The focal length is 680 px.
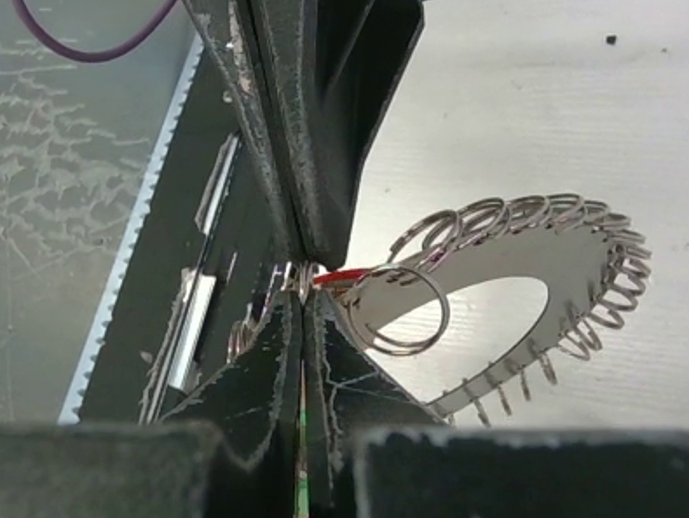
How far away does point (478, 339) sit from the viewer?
35.0 centimetres

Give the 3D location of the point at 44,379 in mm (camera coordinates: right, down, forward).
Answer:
(-189, 76, 424)

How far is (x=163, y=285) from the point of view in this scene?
421 mm

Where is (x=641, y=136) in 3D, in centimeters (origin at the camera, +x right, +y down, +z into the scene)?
(15.6, -6.5, 36.2)

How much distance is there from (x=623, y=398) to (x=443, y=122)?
18.1 cm

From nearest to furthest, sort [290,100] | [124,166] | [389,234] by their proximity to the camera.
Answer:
[290,100] < [389,234] < [124,166]

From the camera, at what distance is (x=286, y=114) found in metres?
0.144

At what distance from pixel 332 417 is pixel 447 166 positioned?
0.327 m

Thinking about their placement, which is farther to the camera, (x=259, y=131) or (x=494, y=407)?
(x=494, y=407)

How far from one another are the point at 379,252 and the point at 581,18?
184 mm

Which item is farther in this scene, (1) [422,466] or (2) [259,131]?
(2) [259,131]

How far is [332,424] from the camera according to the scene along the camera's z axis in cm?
7.8

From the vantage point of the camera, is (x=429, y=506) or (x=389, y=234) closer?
(x=429, y=506)

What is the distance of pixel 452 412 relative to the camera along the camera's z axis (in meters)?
0.330

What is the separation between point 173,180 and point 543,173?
0.774ft

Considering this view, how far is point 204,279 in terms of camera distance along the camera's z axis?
0.414m

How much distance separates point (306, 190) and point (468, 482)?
0.385 ft

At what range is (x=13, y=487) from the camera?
32 millimetres

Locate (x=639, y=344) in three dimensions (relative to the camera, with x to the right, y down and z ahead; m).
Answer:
(0.137, 0.040, 0.325)

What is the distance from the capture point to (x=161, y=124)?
47.6cm

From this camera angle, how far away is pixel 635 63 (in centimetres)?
37.9

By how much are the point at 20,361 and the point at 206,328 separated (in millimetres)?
136

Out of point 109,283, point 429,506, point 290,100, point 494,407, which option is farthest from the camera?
point 109,283
